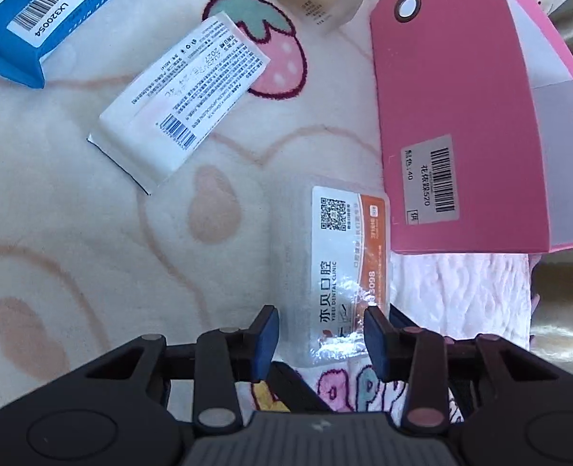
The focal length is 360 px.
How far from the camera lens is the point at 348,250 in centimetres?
16.0

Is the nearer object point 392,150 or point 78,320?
point 78,320

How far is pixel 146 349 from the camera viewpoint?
88 mm

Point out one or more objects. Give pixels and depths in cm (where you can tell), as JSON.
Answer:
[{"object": "white sachet", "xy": [182, 100], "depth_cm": 14.1}, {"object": "fleece blanket", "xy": [54, 248], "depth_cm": 12.5}, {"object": "pink box", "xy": [468, 95], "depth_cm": 16.9}, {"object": "blue packet", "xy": [44, 0]}, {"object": "clear plastic box", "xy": [348, 271]}]

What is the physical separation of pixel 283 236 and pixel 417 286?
0.417ft

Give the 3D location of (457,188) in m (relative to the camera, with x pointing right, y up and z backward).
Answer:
(0.094, 0.025, -0.180)

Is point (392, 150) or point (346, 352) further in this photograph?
point (392, 150)

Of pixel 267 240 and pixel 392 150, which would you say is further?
pixel 392 150

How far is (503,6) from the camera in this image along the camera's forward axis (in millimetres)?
141

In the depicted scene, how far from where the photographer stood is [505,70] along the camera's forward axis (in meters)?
0.147

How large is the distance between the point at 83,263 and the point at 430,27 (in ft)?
0.768

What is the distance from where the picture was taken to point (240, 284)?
0.171 metres

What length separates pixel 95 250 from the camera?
135 mm

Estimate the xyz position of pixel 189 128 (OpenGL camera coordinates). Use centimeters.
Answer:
(-4.2, 4.4, -14.2)

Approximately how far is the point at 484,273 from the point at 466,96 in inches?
7.87

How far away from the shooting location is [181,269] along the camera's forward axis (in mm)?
156

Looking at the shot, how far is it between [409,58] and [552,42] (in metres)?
0.195

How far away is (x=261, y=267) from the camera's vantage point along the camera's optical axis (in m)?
0.178
